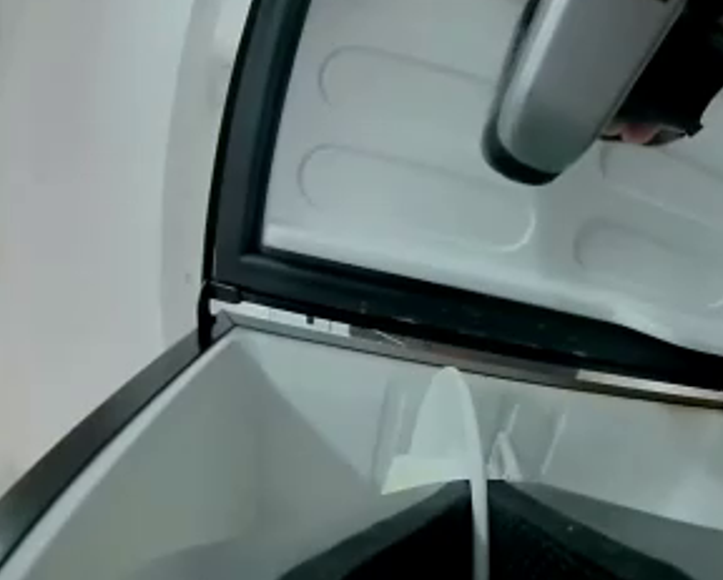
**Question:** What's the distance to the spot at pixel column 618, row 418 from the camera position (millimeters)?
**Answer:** 243

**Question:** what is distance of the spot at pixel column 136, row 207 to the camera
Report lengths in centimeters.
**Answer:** 212.0

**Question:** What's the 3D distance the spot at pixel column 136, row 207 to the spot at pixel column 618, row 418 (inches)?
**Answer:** 96.9

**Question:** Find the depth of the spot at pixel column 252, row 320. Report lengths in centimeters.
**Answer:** 26.4

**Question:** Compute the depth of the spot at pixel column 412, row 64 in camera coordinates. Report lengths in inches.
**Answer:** 8.3

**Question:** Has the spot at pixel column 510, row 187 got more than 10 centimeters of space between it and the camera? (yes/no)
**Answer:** Yes.

